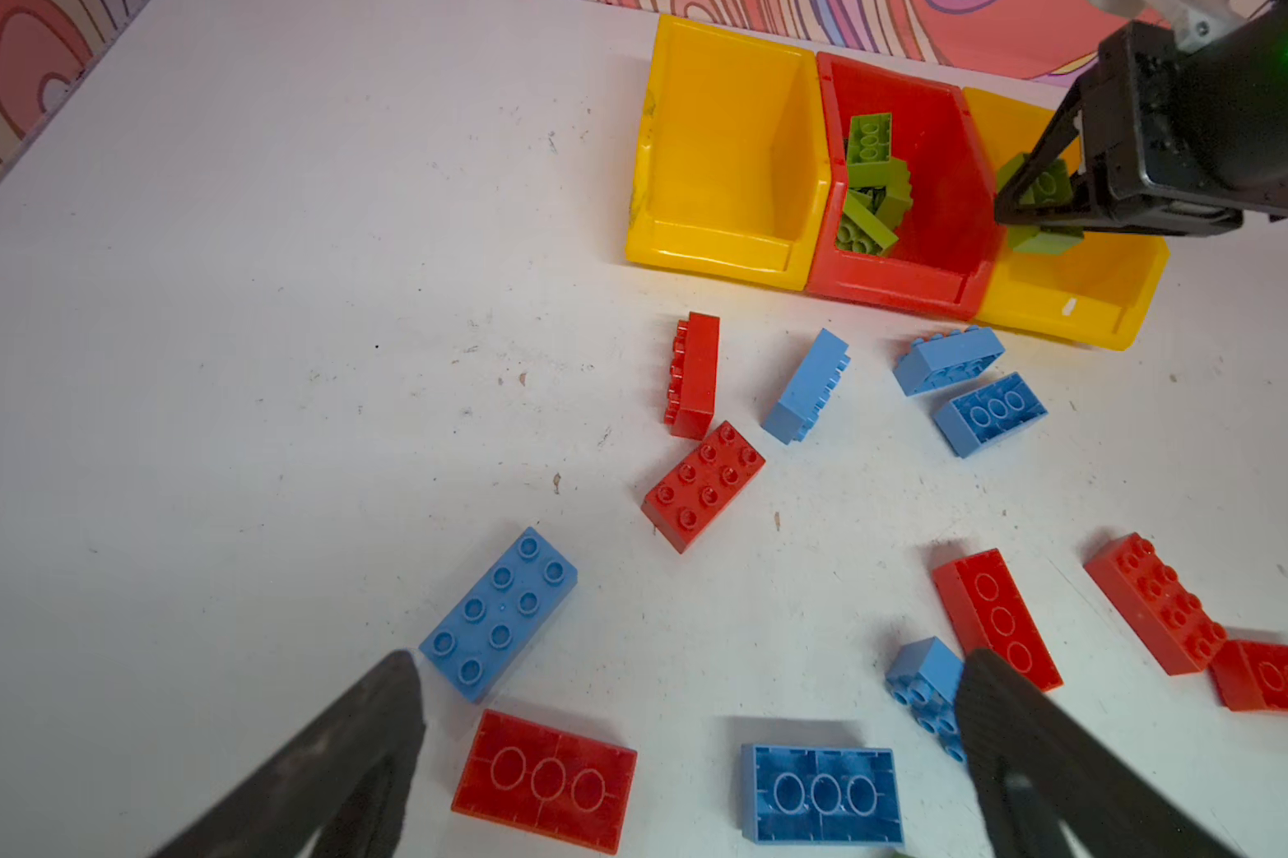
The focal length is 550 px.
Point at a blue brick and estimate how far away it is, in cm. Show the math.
Location: (495, 620)
Edges: (472, 589), (529, 639)
Apparent size = √((529 - 472)² + (639 - 589)²) = 76 px
Actual size ≈ 3.3 cm
Distance from the camera = focal length · actual size / apparent size = 550 · 3.3 / 76 = 23.9 cm
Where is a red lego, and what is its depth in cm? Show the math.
Location: (544, 781)
Edges: (468, 759), (626, 803)
Apparent size = √((626 - 468)² + (803 - 759)²) = 164 px
Actual size ≈ 6.3 cm
Distance from the camera = focal length · actual size / apparent size = 550 · 6.3 / 164 = 21.1 cm
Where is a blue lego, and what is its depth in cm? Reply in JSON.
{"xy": [818, 795], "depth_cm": 23.3}
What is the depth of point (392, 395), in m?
0.303
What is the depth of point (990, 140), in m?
0.455
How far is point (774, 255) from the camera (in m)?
0.358
